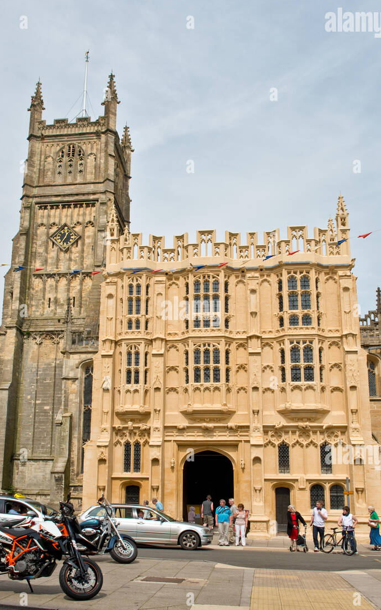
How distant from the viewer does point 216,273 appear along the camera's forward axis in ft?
98.2

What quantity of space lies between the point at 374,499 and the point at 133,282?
15.7 m

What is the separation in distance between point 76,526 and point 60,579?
2.85 ft

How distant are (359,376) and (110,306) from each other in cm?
1297

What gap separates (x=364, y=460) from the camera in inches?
1021

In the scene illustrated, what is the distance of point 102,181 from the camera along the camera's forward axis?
51.8 meters

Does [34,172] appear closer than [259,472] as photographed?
No

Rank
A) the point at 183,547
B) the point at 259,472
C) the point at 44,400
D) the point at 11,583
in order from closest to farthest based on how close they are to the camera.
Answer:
the point at 11,583 < the point at 183,547 < the point at 259,472 < the point at 44,400

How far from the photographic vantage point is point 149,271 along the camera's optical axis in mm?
30613

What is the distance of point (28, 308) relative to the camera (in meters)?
48.3

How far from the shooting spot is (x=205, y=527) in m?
19.6

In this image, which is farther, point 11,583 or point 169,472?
point 169,472

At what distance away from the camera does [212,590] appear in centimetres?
1053

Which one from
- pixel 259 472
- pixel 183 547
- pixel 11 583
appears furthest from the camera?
pixel 259 472

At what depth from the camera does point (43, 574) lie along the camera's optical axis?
9852 millimetres

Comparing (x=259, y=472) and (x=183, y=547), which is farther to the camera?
(x=259, y=472)

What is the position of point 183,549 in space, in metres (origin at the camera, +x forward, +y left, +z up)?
(19.15, 0.23, -8.20)

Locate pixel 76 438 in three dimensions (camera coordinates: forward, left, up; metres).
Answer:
(39.49, 7.77, -9.17)

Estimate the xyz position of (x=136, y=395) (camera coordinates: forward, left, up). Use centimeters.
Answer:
(2903, 271, -455)

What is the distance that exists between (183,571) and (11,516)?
22.0 ft

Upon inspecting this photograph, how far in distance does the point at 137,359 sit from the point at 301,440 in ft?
29.7

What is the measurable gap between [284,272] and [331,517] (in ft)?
38.6

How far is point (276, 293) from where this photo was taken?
29.4 metres
